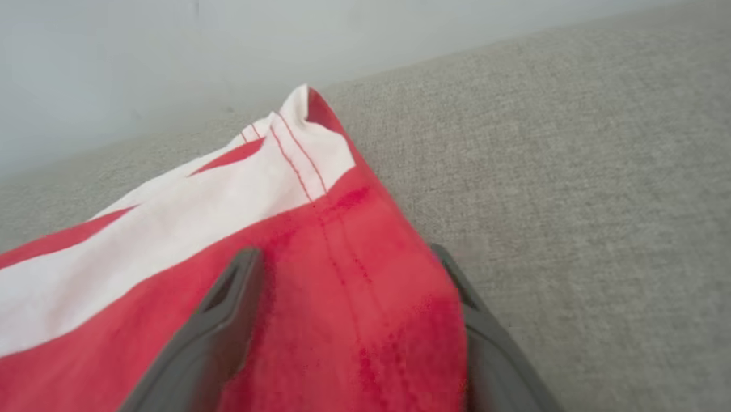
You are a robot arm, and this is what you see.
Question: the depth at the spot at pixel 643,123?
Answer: 11.1 centimeters

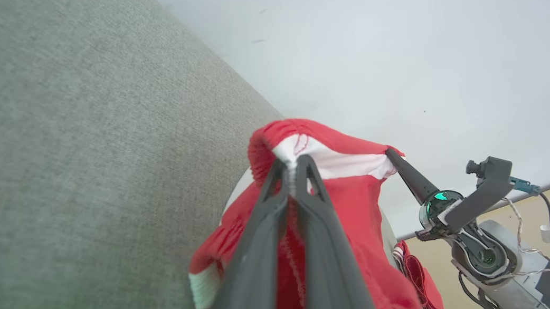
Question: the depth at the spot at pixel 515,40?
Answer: 43.1 centimeters

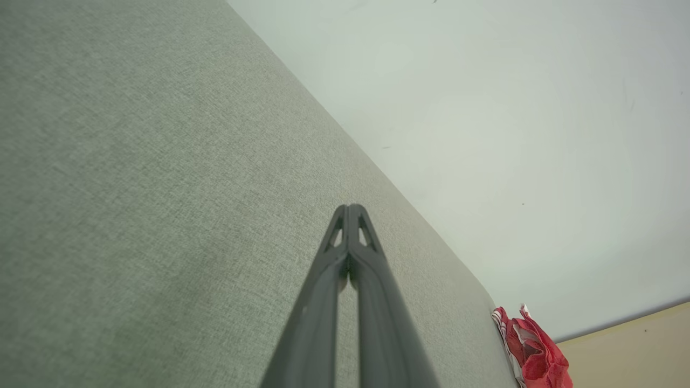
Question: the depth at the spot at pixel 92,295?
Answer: 9.7 centimeters

